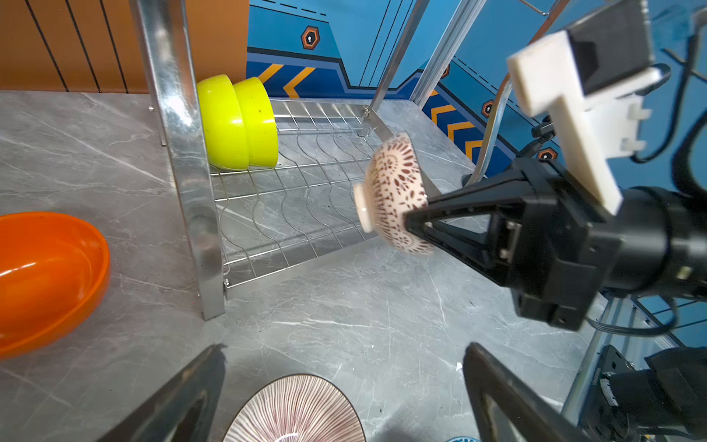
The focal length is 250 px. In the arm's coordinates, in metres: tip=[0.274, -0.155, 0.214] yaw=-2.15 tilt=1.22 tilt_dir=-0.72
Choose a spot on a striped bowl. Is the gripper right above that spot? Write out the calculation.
Striped bowl: at (294, 413)
Where the gripper would land: (278, 409)
Offset right in the picture ≈ 0.014 m
Offset up in the picture ≈ -0.002 m
Picture right, in the arm's axes = (cos(yaw), sin(yaw)) = (cos(-2.15), sin(-2.15)) = (-0.547, -0.837)
Picture up, in the arm's axes = (-sin(yaw), cos(yaw)) = (0.837, -0.547)
Move = offset right · picture right + offset up · picture up = 0.014 · (-0.547, -0.837) + (-0.002) · (0.837, -0.547) = (-0.009, -0.011) m
New position = tip + move = (0.274, -0.155) + (-0.009, -0.011) = (0.265, -0.166) m
Distance to move = √((-0.009)² + (-0.011)²) = 0.014 m
Lined up (within 0.02 m)? 0.014 < 0.02, so yes
